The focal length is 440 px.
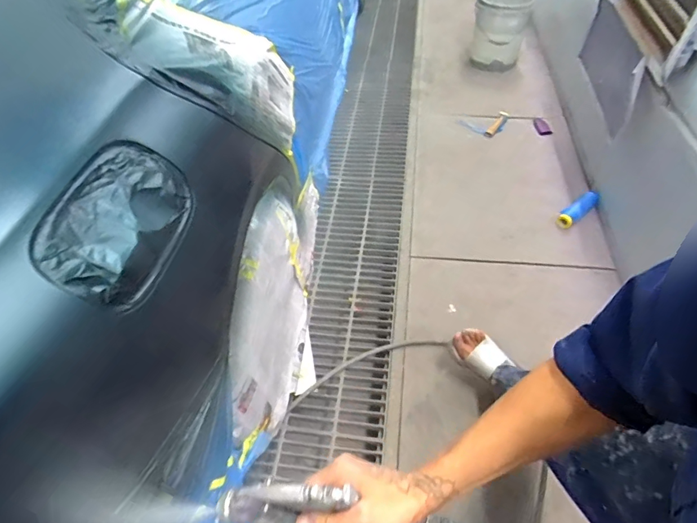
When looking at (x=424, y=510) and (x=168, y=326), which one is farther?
(x=168, y=326)

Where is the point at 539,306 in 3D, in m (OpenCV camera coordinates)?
(0.658, 0.156, 1.506)

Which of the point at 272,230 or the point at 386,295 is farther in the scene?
the point at 386,295

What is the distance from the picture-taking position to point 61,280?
0.519m

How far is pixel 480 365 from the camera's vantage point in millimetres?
1251

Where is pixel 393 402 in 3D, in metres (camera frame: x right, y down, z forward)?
(0.135, 0.428, 1.324)

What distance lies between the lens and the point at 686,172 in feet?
4.916

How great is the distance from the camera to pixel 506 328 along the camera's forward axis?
1442 mm

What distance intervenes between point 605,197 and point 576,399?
4.952ft

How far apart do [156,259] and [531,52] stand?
2.196 metres

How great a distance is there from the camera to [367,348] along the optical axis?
1.441 meters

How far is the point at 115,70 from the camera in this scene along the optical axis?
2.184 ft

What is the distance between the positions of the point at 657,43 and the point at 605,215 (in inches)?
25.54

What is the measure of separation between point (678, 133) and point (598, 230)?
0.416m

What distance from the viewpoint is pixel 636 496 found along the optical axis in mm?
541

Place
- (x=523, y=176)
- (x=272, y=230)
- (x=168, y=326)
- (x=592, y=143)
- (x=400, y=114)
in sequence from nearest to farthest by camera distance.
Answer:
(x=168, y=326), (x=272, y=230), (x=592, y=143), (x=523, y=176), (x=400, y=114)

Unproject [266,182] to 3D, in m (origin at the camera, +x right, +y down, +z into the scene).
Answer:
(-0.193, -0.188, 1.035)

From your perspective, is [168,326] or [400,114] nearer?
[168,326]

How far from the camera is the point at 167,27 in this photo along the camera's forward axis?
764mm

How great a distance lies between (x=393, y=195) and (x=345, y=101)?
2.170ft

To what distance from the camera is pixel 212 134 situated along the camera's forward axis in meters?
0.806

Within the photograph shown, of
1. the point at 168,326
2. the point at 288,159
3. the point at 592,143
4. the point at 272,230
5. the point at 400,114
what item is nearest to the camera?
the point at 168,326

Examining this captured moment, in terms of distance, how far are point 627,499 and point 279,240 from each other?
83.4 centimetres
